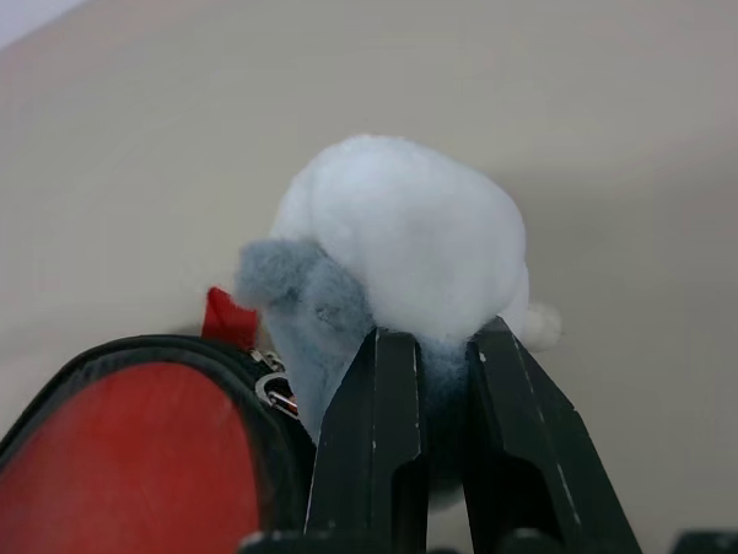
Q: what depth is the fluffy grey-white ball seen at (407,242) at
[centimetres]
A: roughly 8.1 cm
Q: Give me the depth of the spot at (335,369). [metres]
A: roughly 0.087 m
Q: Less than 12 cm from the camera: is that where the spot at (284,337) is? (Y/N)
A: Y
